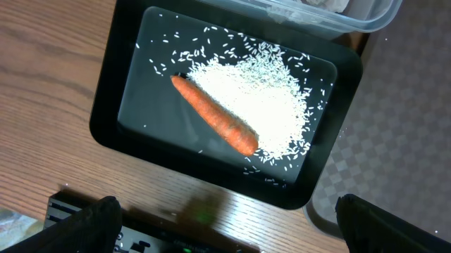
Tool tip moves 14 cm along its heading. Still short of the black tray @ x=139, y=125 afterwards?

Yes

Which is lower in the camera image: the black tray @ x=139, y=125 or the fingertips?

The fingertips

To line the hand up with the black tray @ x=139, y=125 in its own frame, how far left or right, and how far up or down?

Left: 11.5 cm, then down: 5.9 cm

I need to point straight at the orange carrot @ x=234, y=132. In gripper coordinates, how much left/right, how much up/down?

Right: 0.9 cm, then down: 5.1 cm

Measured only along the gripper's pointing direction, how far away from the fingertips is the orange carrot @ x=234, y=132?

16.7 cm

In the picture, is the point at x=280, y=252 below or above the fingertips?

Below

